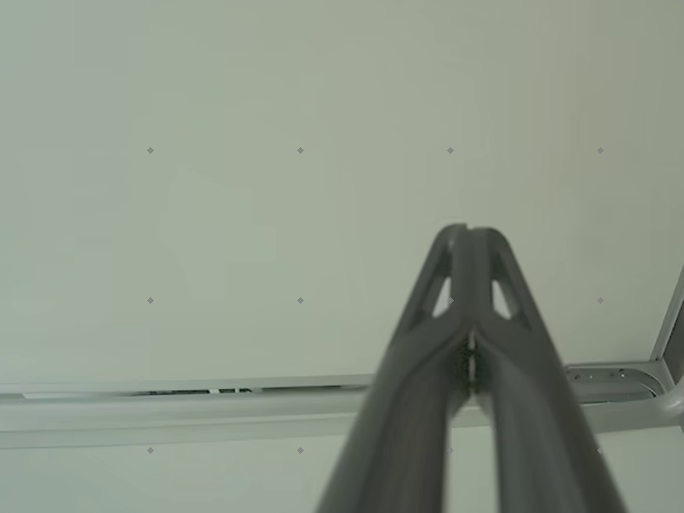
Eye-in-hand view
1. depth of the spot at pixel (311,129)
0.682 metres
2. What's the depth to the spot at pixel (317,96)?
0.654 metres
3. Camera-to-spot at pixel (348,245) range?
0.788 metres
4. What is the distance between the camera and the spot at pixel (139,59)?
0.639 metres
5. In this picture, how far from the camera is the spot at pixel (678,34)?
0.567 metres
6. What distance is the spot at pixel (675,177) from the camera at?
0.684 metres
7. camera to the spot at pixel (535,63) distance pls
0.608 metres
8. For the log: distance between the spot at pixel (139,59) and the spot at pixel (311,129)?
0.193 metres
